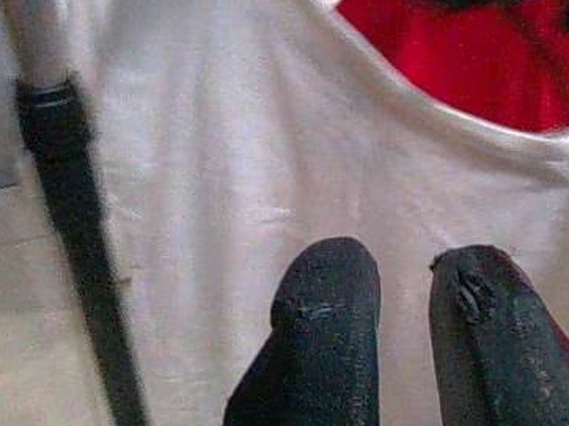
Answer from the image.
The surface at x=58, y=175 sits 12in from the camera.
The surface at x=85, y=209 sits 13in from the camera.
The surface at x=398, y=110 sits 13in from the camera.
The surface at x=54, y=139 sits 11in from the camera.
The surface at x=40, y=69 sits 11in from the camera.
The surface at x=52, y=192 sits 12in from the camera.
